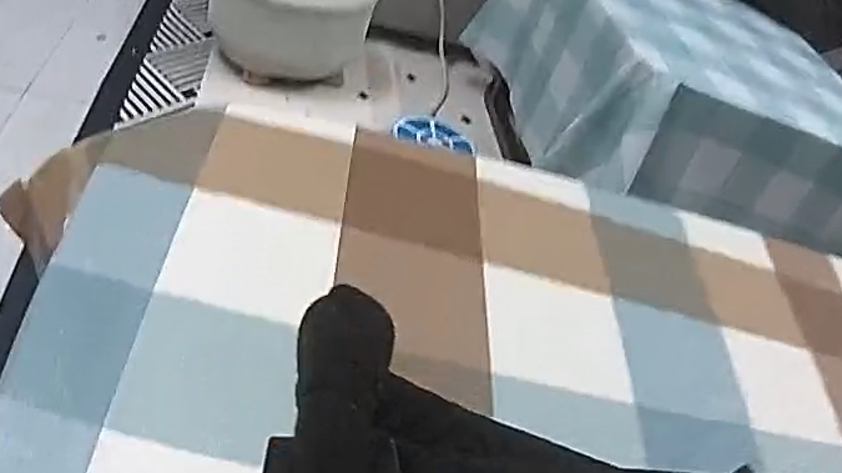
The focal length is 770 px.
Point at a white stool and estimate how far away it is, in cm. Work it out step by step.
Position in the image: (291, 5)
Edges: (209, 0), (369, 19)
Size in the image = sqrt((369 - 209)^2 + (19 - 0)^2) = 161 px
Actual size: about 31.6 cm
Depth = focal length * actual size / size in the image = 770 * 31.6 / 161 = 151.1 cm
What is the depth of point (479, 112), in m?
1.572
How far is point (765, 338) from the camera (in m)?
0.395
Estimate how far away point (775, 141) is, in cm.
102.9
